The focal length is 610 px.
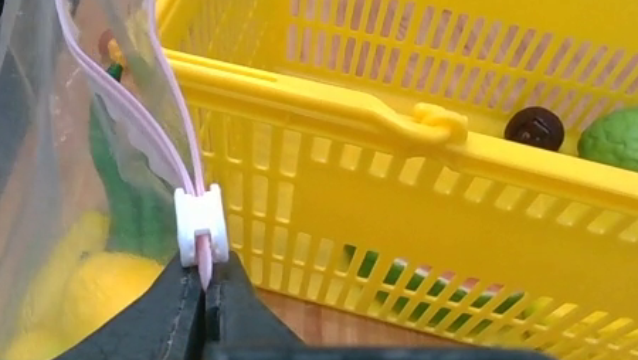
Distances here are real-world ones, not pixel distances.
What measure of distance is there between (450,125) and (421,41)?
13.30 inches

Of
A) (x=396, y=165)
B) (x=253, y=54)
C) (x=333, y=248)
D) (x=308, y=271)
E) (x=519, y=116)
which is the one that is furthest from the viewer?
(x=519, y=116)

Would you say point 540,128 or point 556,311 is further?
point 540,128

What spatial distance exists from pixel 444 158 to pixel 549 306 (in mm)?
166

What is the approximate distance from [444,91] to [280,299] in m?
0.28

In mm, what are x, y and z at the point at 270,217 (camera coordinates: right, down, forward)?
(-31, 23, 373)

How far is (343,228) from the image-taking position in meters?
0.37

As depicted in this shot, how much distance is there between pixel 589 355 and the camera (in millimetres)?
438

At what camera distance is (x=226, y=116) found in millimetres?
298

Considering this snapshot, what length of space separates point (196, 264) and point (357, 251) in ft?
0.88

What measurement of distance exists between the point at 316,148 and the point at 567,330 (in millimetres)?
225

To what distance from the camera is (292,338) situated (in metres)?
0.09

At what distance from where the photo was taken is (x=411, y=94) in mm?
630

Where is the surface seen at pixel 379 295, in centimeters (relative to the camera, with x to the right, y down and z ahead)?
(4.1, 8.2, 43.9)

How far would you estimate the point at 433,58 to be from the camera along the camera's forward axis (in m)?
0.60

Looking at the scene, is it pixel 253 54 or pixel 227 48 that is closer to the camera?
pixel 227 48

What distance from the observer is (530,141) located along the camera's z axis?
585 millimetres

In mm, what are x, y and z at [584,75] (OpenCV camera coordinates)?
(238, -94, 588)

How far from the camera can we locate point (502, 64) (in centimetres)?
59.2

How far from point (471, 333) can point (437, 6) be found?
0.28 metres

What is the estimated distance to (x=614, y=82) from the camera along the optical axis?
1.934ft

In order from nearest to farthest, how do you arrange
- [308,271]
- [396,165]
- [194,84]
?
[194,84] → [396,165] → [308,271]

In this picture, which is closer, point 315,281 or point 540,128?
point 315,281
